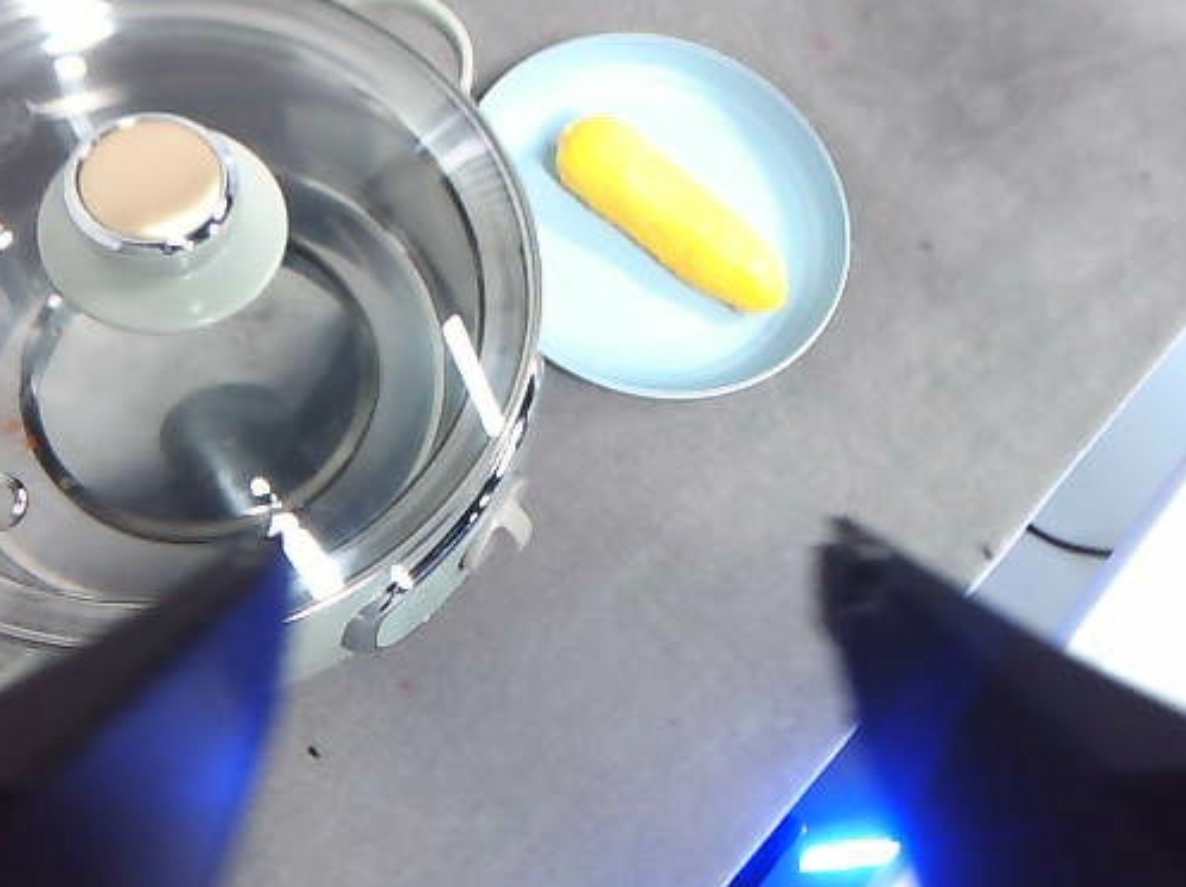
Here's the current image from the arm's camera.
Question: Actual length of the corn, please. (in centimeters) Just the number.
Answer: 13.5

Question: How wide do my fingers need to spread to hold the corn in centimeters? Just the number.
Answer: 4.2

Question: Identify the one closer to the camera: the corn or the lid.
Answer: lid

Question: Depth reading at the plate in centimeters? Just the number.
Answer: 51.8

